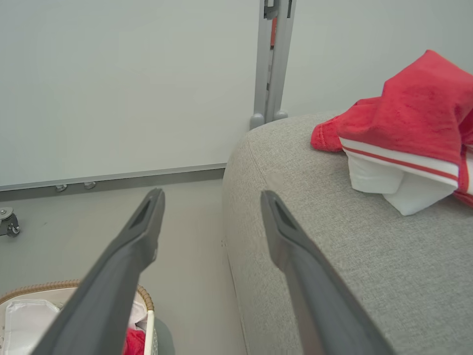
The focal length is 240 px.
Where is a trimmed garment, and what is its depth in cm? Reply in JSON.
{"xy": [425, 108], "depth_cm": 17.8}
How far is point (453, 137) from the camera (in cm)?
16.9
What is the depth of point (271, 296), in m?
0.238
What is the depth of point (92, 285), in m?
0.064
